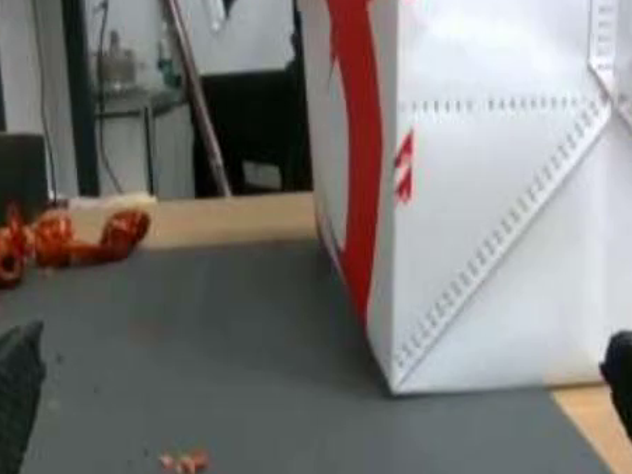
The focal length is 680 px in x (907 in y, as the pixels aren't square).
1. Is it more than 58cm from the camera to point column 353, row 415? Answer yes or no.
No.
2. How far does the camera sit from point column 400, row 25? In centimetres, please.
28.1cm.
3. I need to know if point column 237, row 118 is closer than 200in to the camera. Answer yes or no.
Yes.
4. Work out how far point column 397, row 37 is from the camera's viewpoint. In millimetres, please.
283mm.
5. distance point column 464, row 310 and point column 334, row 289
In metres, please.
0.161m.
